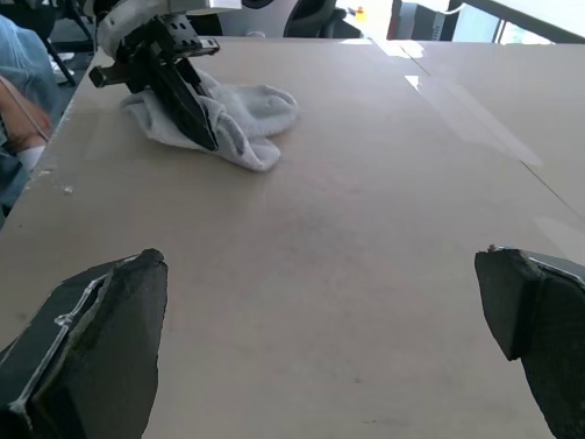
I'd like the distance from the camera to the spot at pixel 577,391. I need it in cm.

7.3

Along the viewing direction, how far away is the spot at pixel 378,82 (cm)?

50.4

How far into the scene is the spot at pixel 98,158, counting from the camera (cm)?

33.2

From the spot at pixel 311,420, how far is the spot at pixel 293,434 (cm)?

1.0

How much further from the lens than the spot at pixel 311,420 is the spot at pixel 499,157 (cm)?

19.5

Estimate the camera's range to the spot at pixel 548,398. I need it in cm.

8.1

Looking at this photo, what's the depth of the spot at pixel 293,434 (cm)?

18.2

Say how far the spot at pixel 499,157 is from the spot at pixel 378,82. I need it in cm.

17.6

